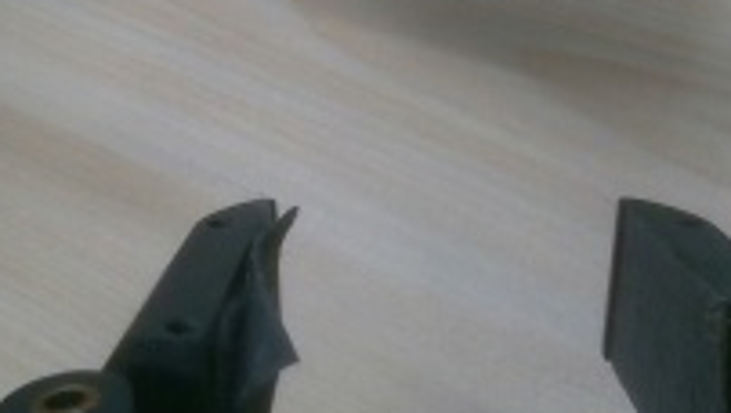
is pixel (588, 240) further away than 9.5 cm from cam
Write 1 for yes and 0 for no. 1
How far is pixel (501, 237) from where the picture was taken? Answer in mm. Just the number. 169
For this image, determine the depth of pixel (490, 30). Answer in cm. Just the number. 19.7
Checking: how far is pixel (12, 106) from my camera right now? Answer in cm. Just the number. 21.9
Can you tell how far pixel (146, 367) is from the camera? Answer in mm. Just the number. 71
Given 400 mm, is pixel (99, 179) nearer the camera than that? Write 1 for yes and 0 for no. 1
